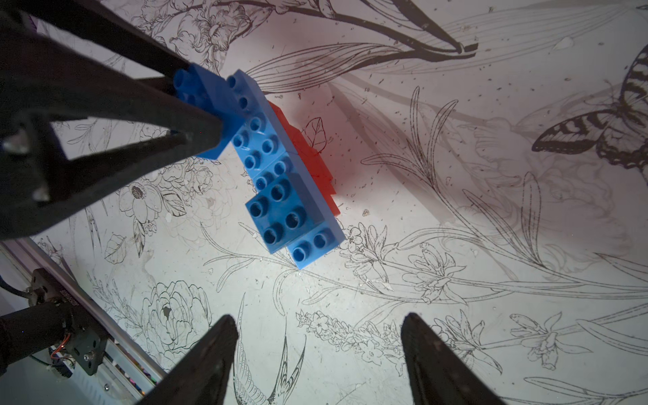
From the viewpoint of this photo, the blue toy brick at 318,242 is 13 centimetres away.
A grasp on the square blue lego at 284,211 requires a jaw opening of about 3 centimetres.
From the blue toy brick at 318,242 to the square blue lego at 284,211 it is 3 centimetres.
